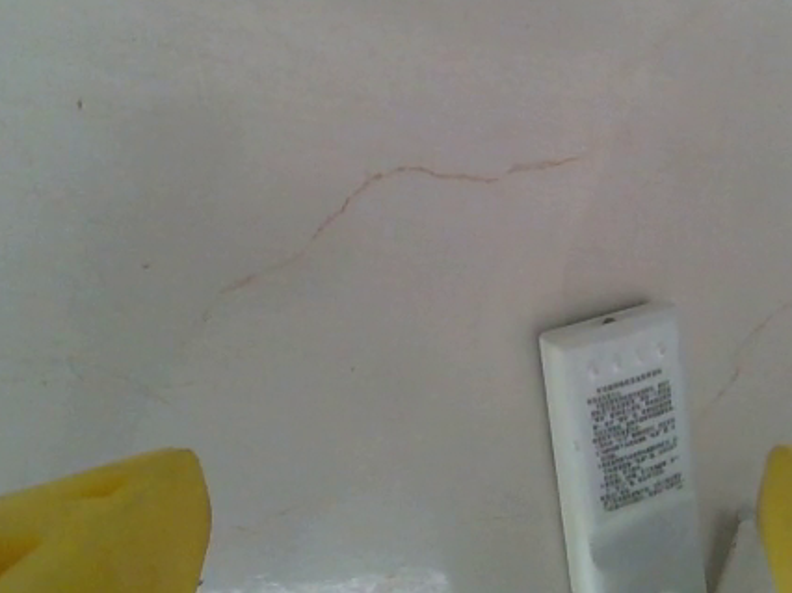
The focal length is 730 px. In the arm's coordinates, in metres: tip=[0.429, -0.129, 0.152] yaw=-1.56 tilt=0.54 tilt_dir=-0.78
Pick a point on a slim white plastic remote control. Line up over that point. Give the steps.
Slim white plastic remote control: pixel (612, 367)
Where the gripper would land: (308, 302)
Error right in the image ≈ 0.093 m
Error up in the image ≈ -0.027 m
Image right, in the arm's axes = (cos(yaw), sin(yaw)) = (cos(-1.56), sin(-1.56)) = (0.011, -1.000)
Image up, in the arm's axes = (-sin(yaw), cos(yaw)) = (1.000, 0.011)
Move = error right × image right + error up × image up = 0.093 × (0.011, -1.000) + (-0.027) × (1.000, 0.011) = (-0.026, -0.093) m
Target = tip + move = (0.429, -0.129) + (-0.026, -0.093) = (0.403, -0.222) m
Length of the move = √((-0.026)² + (-0.093)²) = 0.097 m
Lined up before the move (within 0.02 m)? 0.097 ≥ 0.02, so no
